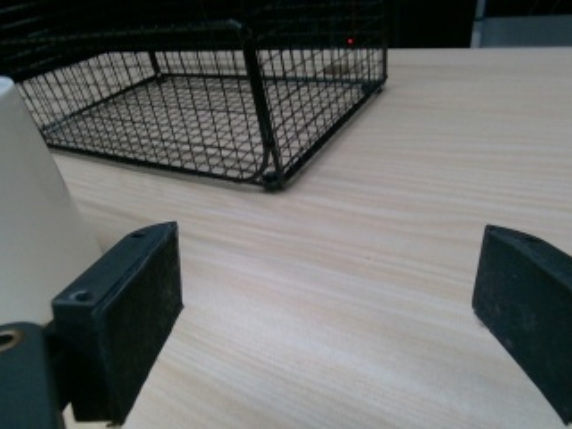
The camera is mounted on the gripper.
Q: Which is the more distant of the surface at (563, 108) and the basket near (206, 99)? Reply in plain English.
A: Between the basket near (206, 99) and the surface at (563, 108), the one that lies farther from the camera is the basket near (206, 99).
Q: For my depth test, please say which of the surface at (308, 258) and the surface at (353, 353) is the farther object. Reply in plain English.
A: Comparing how far the surface at (308, 258) and the surface at (353, 353) are from the camera, the farther is the surface at (308, 258).
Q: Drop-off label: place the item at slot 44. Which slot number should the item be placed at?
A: The item should be placed at slot 44.
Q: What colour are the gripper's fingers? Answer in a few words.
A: Black or dark grey
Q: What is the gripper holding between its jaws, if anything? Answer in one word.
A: Nothing
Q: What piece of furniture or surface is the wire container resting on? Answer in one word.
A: Table
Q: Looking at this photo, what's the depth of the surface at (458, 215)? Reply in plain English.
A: From where the picture was taken, the surface at (458, 215) is about 21 centimetres away.
